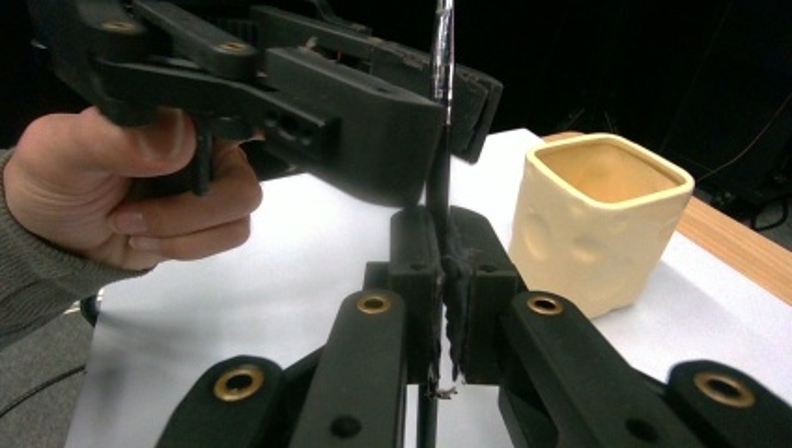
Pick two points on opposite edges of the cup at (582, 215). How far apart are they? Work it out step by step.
Physical size: about 10.1 cm
Opposite edges: (522, 184), (660, 255)
Size in pixels = sqrt((660 - 522)^2 + (255 - 184)^2) = 155 px
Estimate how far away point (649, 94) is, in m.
1.292
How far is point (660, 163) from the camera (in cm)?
26.7
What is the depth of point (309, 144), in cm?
8.2
